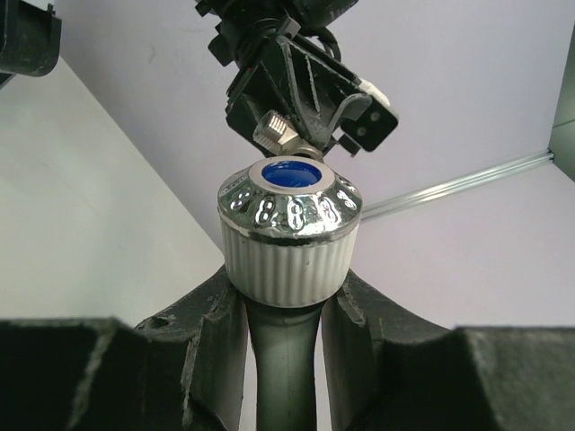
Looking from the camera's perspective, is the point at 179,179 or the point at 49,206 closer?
the point at 49,206

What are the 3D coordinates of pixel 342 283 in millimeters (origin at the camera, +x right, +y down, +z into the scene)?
(15, 19, 101)

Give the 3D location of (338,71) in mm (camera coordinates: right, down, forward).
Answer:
(37, -110, 268)

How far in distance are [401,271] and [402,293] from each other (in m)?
0.060

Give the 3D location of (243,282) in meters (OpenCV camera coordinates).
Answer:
(-0.012, 0.018, 0.094)

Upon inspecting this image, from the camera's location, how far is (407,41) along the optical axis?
0.702 m

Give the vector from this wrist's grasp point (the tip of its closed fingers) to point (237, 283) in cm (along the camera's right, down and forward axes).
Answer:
(-1.3, 0.2, -5.3)

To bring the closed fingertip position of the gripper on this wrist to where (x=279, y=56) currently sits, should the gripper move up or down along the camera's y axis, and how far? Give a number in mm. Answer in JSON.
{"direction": "up", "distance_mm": 116}

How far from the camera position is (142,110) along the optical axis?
2.448 ft

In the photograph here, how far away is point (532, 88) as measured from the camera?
810 millimetres

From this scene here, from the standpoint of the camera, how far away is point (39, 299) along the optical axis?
41.2 centimetres

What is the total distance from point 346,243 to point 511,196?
1.019 m

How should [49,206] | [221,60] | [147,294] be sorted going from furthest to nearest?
[147,294]
[49,206]
[221,60]

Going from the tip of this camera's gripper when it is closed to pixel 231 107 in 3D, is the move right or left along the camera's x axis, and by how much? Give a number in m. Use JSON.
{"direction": "left", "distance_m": 0.040}

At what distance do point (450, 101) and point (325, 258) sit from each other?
853mm

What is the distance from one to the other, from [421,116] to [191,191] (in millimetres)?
598

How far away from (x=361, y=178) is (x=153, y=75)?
0.554 metres

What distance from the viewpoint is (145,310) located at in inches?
23.33

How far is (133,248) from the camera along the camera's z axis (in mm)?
615

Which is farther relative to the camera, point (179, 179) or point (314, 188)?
point (179, 179)

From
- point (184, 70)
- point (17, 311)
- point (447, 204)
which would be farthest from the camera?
point (447, 204)

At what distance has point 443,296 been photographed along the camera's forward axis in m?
0.805

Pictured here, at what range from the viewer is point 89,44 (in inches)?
25.45

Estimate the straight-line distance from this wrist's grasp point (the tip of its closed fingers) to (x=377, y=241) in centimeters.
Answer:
84.4

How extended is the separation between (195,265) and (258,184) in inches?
30.44

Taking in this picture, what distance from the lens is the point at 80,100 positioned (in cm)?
60.4

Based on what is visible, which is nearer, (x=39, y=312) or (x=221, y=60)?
(x=221, y=60)
